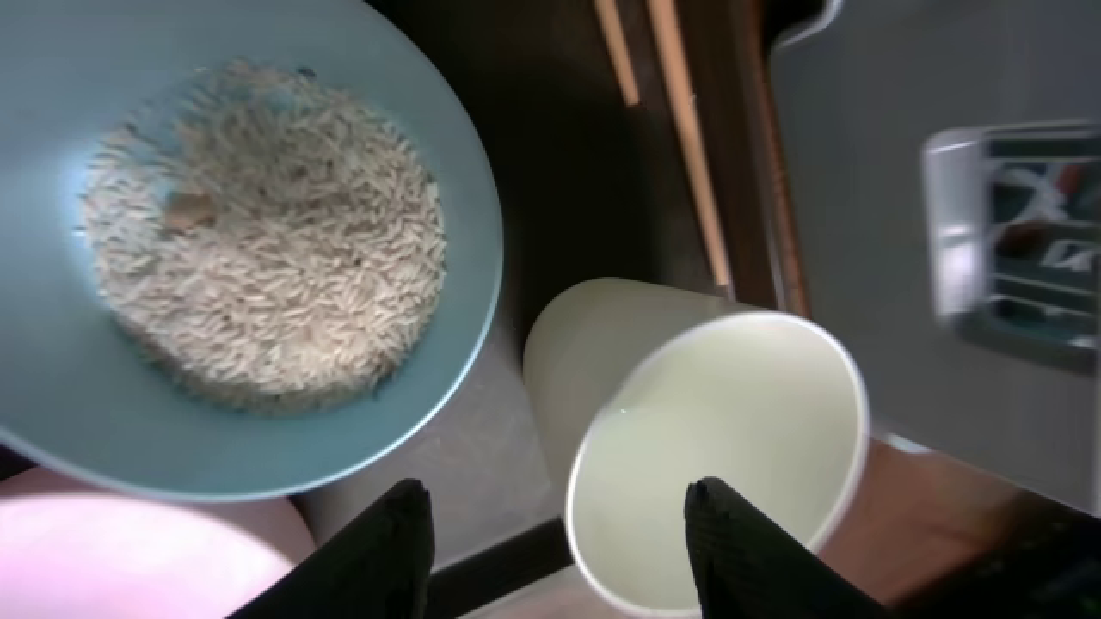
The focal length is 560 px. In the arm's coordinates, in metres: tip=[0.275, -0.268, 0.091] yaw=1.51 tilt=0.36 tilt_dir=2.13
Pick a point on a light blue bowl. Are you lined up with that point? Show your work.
Light blue bowl: at (97, 415)
Going straight down, the gripper lands at: (465, 339)
Gap right in the image ≈ -0.092 m
Gap up in the image ≈ -0.002 m
Image right, in the arm's axes = (cos(yaw), sin(yaw)) = (cos(1.51), sin(1.51)) = (0.061, 0.998)
Image up, in the arm's axes = (-sin(yaw), cos(yaw)) = (-0.998, 0.061)
Move = gap right × image right + gap up × image up = -0.092 × (0.061, 0.998) + (-0.002) × (-0.998, 0.061) = (-0.004, -0.092) m
Goal = tip + move = (0.275, -0.268) + (-0.004, -0.092) = (0.271, -0.360) m
Distance to move = √((-0.004)² + (-0.092)²) = 0.092 m
Lined up (within 0.02 m)? 0.092 ≥ 0.02, so no
